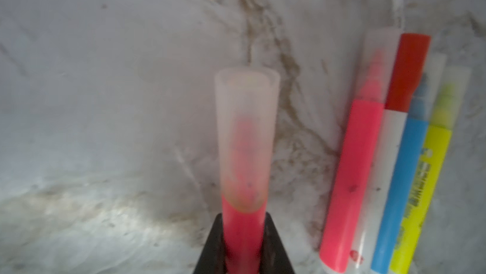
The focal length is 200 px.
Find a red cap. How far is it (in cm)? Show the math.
Pixel: (409, 72)
Edges: (393, 69), (421, 75)
Size in pixels = √((421 − 393)² + (75 − 69)²) = 29 px
Real size ≈ 1.6 cm
Distance = focal length × real size / size in pixels = 200 × 1.6 / 29 = 11.0 cm
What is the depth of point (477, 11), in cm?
13.0
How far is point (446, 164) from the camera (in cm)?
14.6
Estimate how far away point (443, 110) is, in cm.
12.3
